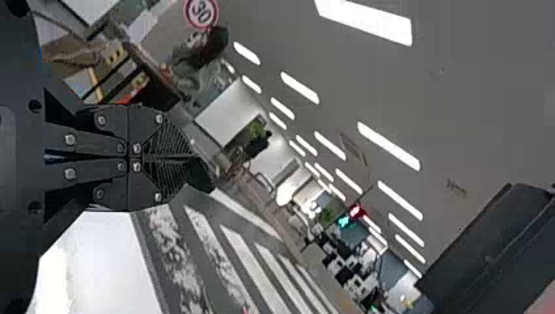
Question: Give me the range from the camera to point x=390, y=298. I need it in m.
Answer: 7.010 m.

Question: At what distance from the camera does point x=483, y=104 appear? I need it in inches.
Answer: 93.7 in.

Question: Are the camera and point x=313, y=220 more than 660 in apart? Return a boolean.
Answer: False

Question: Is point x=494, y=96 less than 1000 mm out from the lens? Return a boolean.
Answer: False

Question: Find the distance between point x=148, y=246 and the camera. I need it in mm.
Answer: 2126 mm.

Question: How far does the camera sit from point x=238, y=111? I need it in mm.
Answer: 9649 mm.

